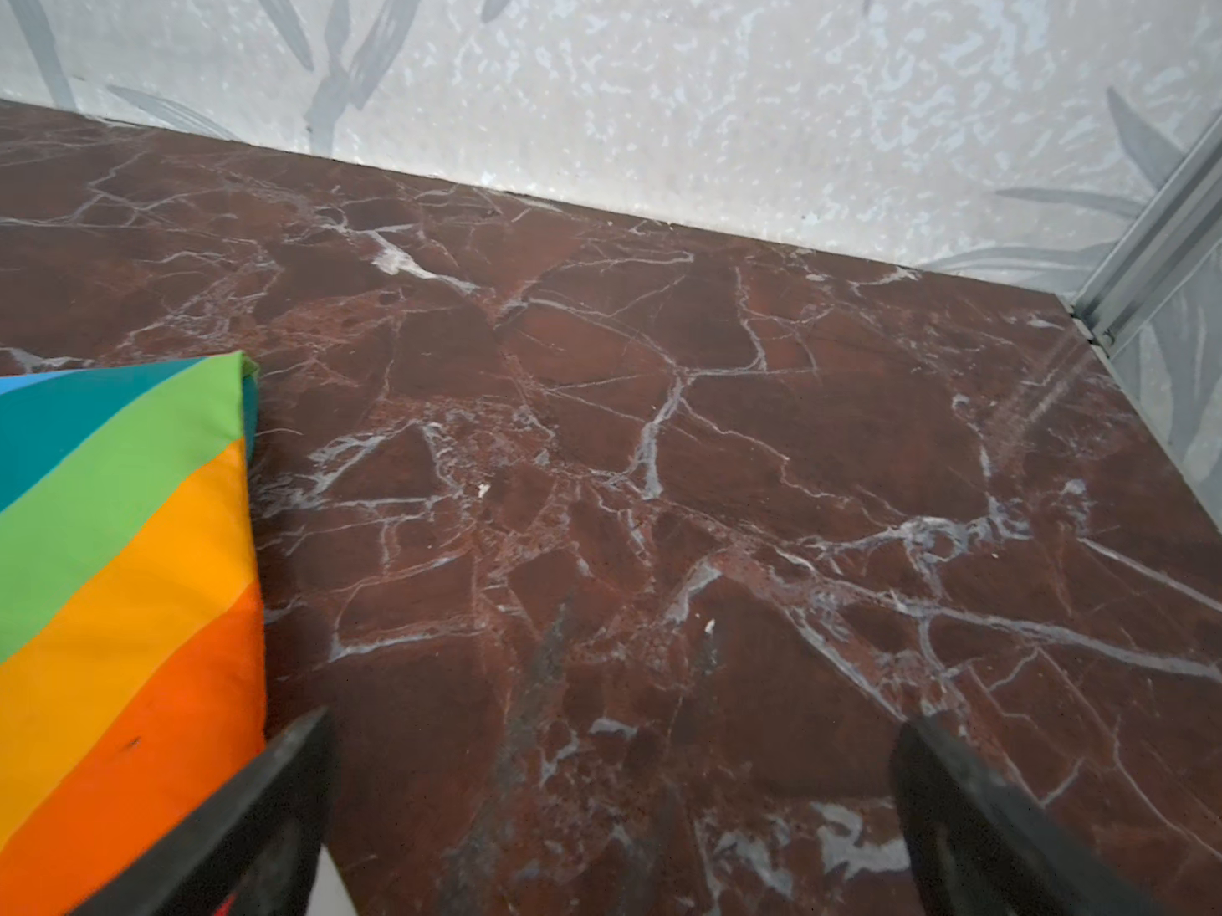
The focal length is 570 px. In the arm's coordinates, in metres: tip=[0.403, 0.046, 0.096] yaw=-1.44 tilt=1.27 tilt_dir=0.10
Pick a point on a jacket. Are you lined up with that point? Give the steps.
Jacket: at (43, 591)
Going straight down, the gripper lands at: (565, 859)
Error right in the picture ≈ -0.143 m
Error up in the picture ≈ 0.046 m
Picture right, in the arm's axes = (cos(yaw), sin(yaw)) = (cos(-1.44), sin(-1.44)) = (0.130, -0.991)
Picture up, in the arm's axes = (-sin(yaw), cos(yaw)) = (0.991, 0.130)
Move = error right × picture right + error up × picture up = -0.143 × (0.130, -0.991) + 0.046 × (0.991, 0.130) = (0.027, 0.148) m
Goal = tip + move = (0.403, 0.046) + (0.027, 0.148) = (0.430, 0.194) m
Length of the move = √(0.027² + 0.148²) = 0.150 m
Lined up (within 0.02 m)? 0.150 ≥ 0.02, so no
